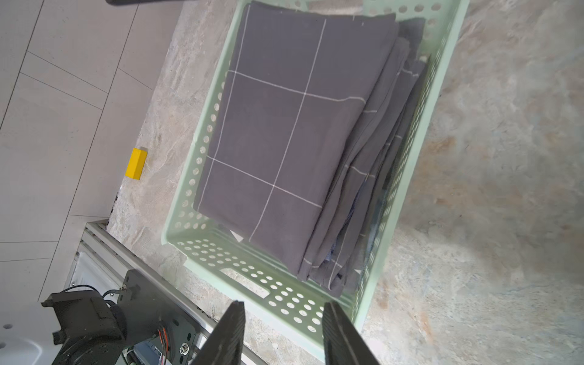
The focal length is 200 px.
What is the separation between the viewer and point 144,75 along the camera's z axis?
513 millimetres

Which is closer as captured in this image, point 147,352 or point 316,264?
point 316,264

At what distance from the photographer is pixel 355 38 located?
7.63 inches

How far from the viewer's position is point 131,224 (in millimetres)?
446

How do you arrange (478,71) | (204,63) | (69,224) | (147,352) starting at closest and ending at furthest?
(478,71)
(147,352)
(204,63)
(69,224)

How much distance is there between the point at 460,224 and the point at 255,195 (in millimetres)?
221

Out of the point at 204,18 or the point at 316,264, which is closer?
the point at 316,264

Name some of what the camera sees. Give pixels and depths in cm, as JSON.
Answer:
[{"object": "grey checked pillowcase", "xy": [284, 126], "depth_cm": 21.8}]

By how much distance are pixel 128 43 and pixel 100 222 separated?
0.41 meters

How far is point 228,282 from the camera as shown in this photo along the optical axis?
0.739 ft

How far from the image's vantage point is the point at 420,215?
0.753 feet

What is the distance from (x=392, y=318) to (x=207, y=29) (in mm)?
576

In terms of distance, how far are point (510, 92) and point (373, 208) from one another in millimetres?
186

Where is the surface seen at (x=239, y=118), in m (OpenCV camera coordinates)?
(-0.055, -0.077, 0.243)

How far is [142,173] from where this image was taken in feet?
1.51

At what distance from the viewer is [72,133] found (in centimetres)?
44.7

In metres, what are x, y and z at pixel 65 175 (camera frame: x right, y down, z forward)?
(-0.494, -0.027, 0.459)

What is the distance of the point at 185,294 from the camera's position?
13.94 inches
